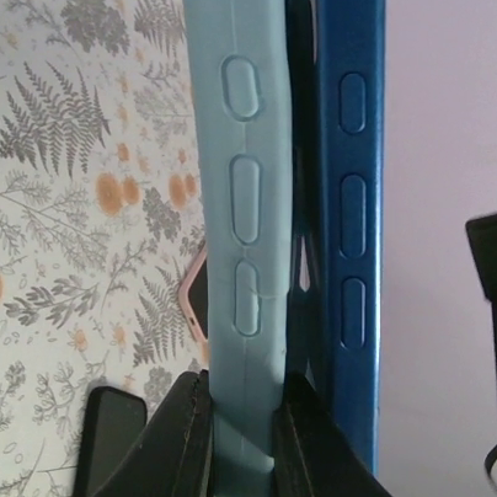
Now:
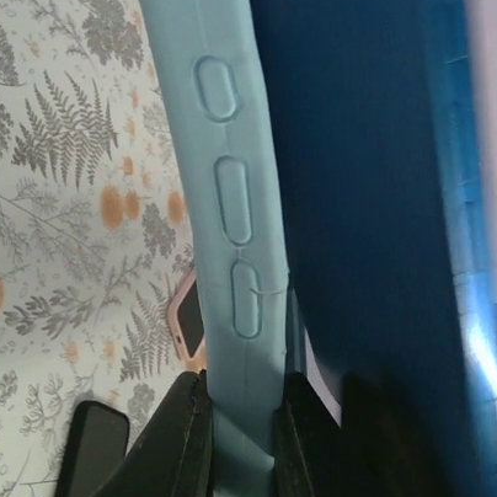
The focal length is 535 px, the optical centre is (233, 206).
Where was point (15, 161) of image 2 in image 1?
[2, 154]
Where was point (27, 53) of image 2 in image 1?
[4, 45]
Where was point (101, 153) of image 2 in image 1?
[93, 140]
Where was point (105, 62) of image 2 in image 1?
[88, 49]
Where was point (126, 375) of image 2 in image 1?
[139, 360]
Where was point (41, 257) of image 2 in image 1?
[38, 248]
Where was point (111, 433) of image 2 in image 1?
[128, 417]
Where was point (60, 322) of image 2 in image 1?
[65, 311]
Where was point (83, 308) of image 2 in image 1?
[87, 295]
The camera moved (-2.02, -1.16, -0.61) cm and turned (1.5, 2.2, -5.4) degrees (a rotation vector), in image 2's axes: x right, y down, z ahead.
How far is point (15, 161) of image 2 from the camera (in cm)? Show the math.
Match in image 1: (2, 154)
Lens distortion: small
Corrected for the turn = (2, 154) rotated by (-1.5, -2.2, 5.4) degrees = (-17, 145)
Shift in x = -17 - 15 = -32 px
Pixels from centre = -17 - 233 = -250 px
Depth = (focal length * move right - pixels from centre * move ahead) / shift = (535 * (-2.02) - (-250) * (-0.61)) / (-32) = (-1080.7 - 152.5) / (-32) = -1233.2 / (-32) = 38.5 cm
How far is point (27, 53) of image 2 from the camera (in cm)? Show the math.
Match in image 1: (4, 45)
Lens distortion: small
Corrected for the turn = (4, 45) rotated by (-1.5, -2.2, 5.4) degrees = (-3, 36)
Shift in x = -3 - 27 = -30 px
Pixels from centre = -3 - 233 = -236 px
Depth = (focal length * move right - pixels from centre * move ahead) / shift = (535 * (-2.02) - (-236) * (-0.61)) / (-30) = (-1080.7 - 143.96) / (-30) = -1224.66 / (-30) = 40.8 cm
